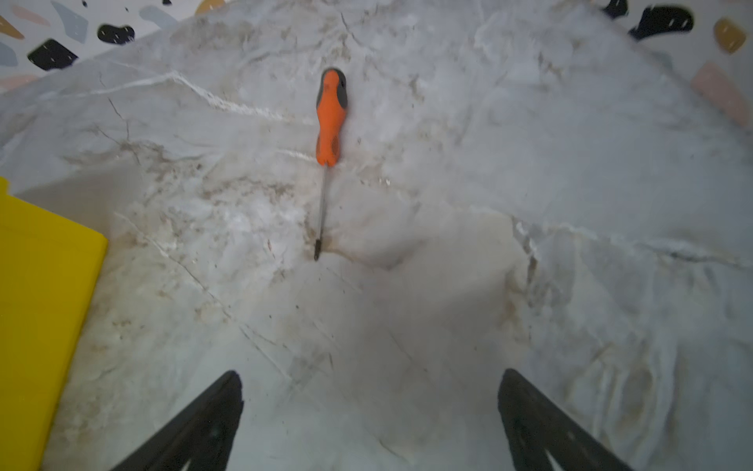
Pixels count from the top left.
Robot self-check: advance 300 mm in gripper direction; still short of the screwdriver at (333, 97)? No.
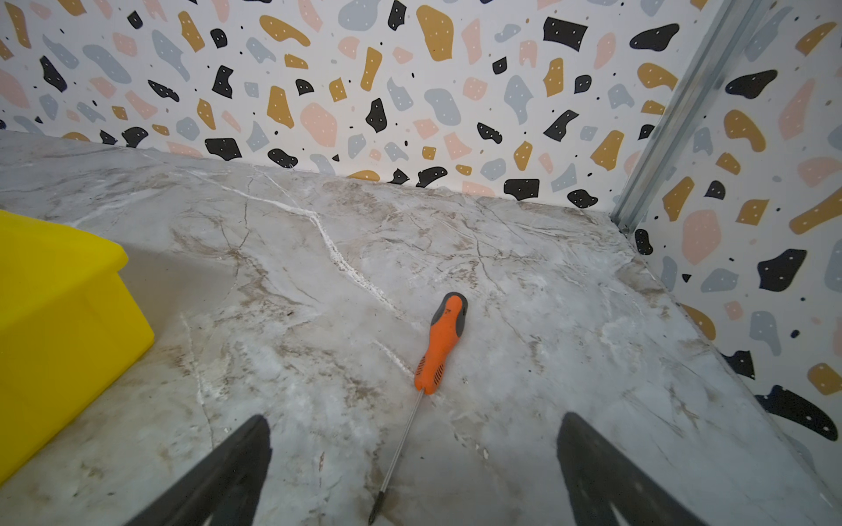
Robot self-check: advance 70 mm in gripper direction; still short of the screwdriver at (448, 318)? Yes.
